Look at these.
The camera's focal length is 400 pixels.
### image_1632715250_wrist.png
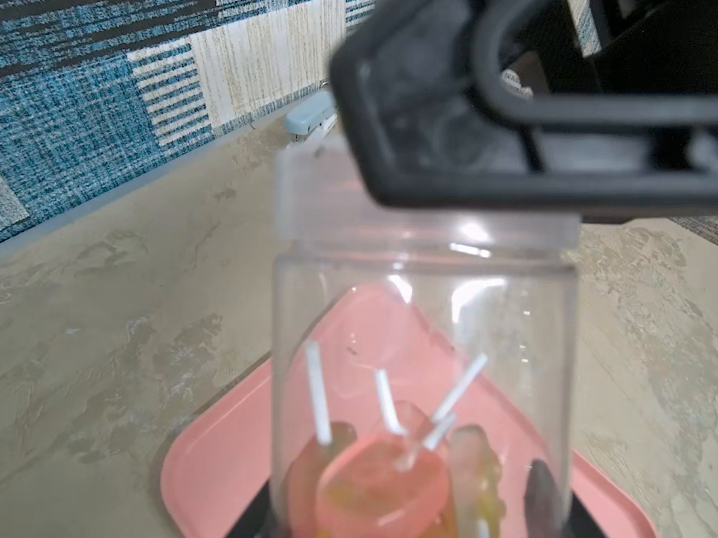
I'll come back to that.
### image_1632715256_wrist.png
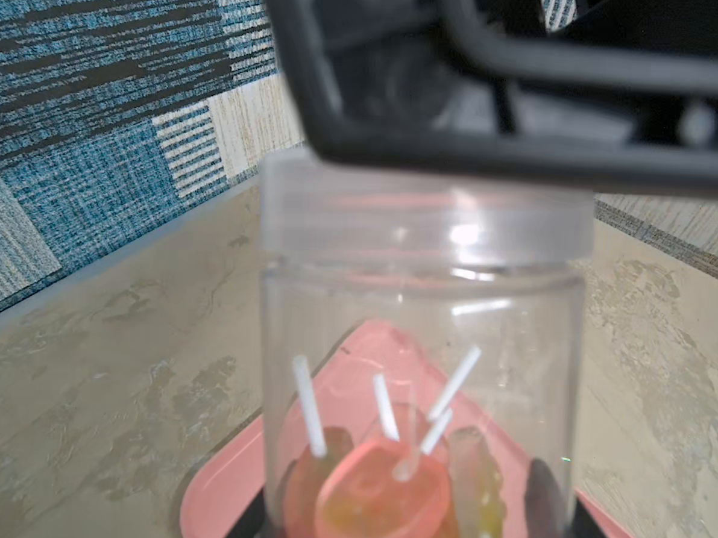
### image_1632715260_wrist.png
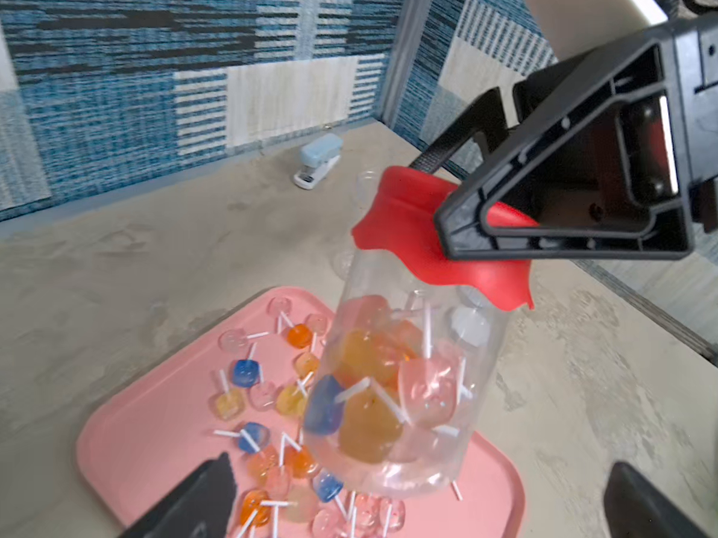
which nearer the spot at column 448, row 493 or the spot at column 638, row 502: spot at column 638, row 502
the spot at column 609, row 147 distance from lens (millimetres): 116
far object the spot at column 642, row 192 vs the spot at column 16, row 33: spot at column 16, row 33
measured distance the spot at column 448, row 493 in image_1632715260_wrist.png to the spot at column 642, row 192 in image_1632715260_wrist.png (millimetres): 303
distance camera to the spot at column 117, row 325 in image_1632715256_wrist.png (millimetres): 435
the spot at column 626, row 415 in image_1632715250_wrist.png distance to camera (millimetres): 324
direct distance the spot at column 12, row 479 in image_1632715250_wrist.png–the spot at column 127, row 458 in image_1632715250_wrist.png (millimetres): 65
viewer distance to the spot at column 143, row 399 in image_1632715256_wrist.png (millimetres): 384
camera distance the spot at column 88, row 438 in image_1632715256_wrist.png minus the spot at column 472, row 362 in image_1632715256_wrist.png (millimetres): 301
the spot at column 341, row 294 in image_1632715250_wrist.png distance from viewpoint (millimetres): 65
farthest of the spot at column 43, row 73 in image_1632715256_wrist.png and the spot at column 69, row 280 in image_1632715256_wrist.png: spot at column 69, row 280 in image_1632715256_wrist.png
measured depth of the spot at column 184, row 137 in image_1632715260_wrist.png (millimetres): 556
